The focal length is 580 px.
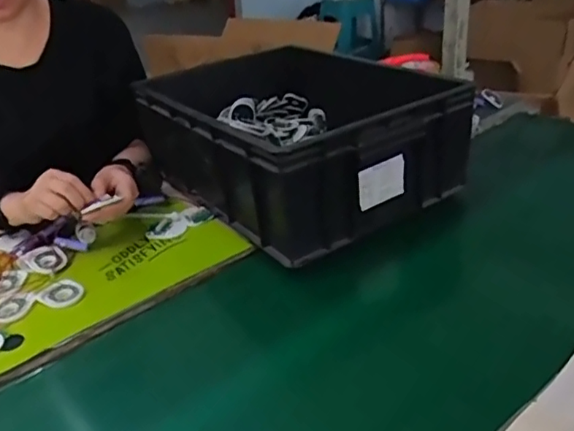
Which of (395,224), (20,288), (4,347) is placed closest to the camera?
(4,347)

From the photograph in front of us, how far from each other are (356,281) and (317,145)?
325 mm

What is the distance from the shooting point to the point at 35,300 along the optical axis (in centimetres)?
74.6

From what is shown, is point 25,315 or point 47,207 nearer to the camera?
point 25,315

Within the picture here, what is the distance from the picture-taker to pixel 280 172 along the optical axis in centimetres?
68.0

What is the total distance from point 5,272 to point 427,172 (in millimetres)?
616

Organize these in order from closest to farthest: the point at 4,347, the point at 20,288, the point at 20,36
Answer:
the point at 4,347
the point at 20,288
the point at 20,36

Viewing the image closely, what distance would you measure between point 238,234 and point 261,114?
0.369 metres

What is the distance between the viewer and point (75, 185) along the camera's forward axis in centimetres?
79.5

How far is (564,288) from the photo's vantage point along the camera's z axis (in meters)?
1.069

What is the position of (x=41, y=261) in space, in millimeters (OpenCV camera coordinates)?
(-350, 66, 822)

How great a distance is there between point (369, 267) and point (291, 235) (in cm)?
21.9

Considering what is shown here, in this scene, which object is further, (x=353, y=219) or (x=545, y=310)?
(x=545, y=310)

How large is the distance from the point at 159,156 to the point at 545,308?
2.501ft

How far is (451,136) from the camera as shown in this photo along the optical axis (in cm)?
84.5

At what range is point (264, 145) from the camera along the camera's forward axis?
2.267ft

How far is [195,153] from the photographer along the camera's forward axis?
3.117 feet

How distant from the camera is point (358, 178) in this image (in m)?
0.768

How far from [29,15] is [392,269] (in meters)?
0.763

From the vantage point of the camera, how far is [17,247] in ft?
2.825

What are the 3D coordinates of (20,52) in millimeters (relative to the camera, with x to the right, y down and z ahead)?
(-463, -282, 998)

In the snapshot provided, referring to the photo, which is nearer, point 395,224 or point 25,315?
point 25,315

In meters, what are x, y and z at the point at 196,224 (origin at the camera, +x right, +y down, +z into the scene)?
(-0.141, 0.014, 0.889)
